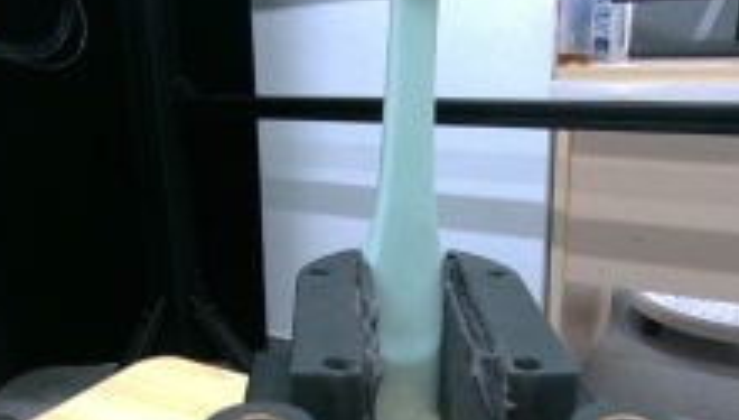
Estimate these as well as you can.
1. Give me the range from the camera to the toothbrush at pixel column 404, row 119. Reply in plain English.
Somewhere near 10 centimeters.
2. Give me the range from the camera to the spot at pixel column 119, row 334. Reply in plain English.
Somewhere near 158 centimeters.
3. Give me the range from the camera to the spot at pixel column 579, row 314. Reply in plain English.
Somewhere near 165 centimeters.
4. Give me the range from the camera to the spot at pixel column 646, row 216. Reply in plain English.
Somewhere near 137 centimeters.
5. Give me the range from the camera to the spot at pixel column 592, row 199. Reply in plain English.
Somewhere near 142 centimeters.
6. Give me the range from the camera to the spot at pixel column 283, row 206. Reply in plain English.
Somewhere near 170 centimeters.
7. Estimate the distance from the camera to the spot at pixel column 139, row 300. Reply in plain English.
The camera is 161 centimeters from the spot at pixel column 139, row 300.
